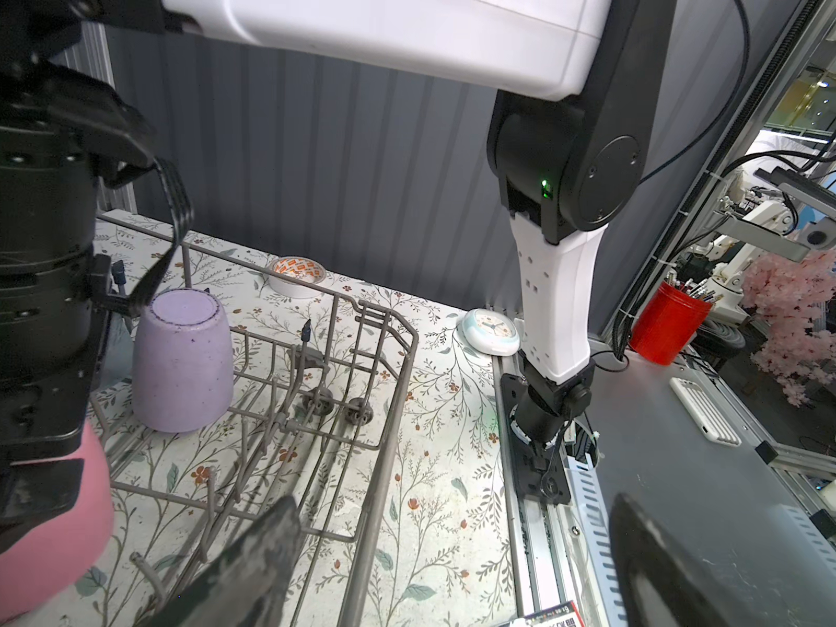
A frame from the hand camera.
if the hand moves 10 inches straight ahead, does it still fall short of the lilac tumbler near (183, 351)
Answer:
no
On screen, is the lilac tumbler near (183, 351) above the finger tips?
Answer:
yes
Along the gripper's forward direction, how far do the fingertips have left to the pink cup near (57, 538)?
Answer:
2.3 inches
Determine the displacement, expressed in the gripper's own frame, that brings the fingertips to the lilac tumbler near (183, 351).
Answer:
8.4 inches left, then 2.5 inches down, then 7.0 inches forward
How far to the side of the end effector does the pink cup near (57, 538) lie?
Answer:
8.3 inches left
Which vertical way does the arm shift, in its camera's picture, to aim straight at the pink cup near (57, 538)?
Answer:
down
